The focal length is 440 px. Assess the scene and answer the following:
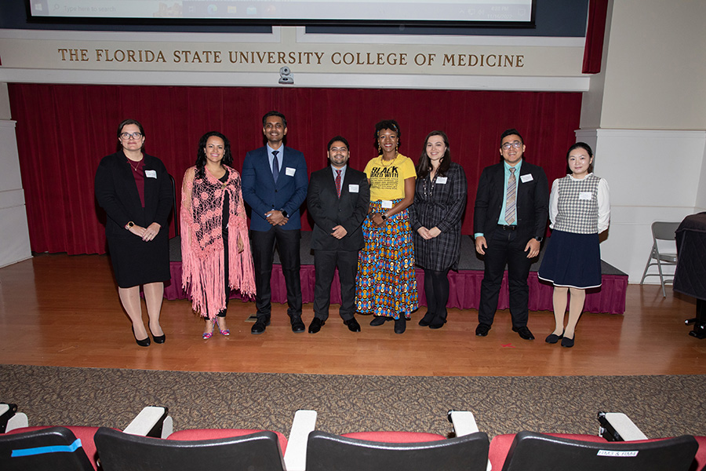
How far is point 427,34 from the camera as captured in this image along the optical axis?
16.5 feet

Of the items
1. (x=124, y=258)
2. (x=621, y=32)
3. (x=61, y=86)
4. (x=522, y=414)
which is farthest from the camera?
(x=61, y=86)

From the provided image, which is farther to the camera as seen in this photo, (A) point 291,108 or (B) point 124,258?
(A) point 291,108

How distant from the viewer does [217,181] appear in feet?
10.4

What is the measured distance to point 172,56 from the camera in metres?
5.14

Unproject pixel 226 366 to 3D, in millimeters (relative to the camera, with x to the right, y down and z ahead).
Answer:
(-863, 895, 3021)

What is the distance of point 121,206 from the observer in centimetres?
302

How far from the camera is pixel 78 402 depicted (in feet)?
8.48

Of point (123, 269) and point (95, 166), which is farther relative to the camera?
point (95, 166)

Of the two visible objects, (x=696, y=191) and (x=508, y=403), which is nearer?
(x=508, y=403)

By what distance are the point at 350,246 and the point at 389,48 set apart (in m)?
2.82

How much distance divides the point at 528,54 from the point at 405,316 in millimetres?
3452

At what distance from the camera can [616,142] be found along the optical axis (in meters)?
4.80

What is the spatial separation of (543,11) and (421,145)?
1954mm

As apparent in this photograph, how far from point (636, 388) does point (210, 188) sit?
3.10 meters

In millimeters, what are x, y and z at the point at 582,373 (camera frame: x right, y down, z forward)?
(1547, 928, 2990)

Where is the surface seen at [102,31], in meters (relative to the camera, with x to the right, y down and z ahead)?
(-2.88, -2.35, 5.10)

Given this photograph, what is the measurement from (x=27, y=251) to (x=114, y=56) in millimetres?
2798

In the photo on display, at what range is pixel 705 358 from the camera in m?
3.24

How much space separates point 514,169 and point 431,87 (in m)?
2.27

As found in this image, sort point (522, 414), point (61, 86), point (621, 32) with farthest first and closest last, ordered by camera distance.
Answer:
1. point (61, 86)
2. point (621, 32)
3. point (522, 414)

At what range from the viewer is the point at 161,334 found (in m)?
3.39

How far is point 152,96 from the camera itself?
5430 millimetres
